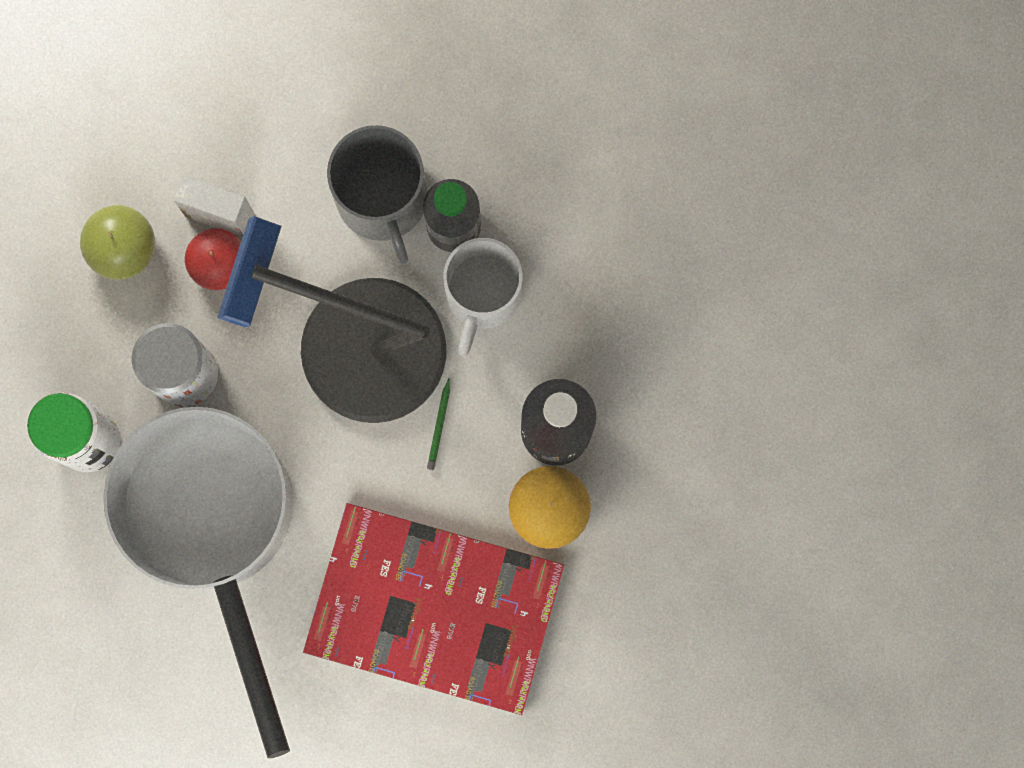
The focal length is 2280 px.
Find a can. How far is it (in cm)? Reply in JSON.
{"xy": [174, 365], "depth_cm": 210.9}
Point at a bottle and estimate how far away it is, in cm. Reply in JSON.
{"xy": [451, 214], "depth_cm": 211.6}
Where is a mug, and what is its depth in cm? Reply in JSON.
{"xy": [482, 286], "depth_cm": 223.8}
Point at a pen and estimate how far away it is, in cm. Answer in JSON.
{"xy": [439, 426], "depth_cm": 221.7}
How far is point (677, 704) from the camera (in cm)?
219.3
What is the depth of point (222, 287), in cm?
220.8
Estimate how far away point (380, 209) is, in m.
2.247
